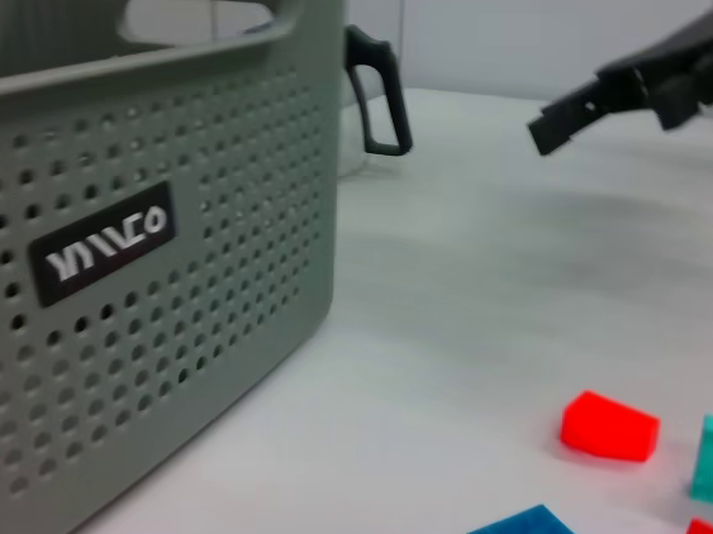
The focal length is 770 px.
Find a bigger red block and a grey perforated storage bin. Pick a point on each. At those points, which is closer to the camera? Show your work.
Bigger red block: at (603, 427), depth ≈ 30.7 cm
Grey perforated storage bin: at (172, 166), depth ≈ 26.6 cm
Depths: 26.6 < 30.7
Closer: grey perforated storage bin
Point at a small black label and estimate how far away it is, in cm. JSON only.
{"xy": [74, 256], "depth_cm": 23.6}
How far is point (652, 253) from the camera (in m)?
0.494
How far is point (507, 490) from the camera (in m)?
0.292
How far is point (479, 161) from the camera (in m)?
0.688
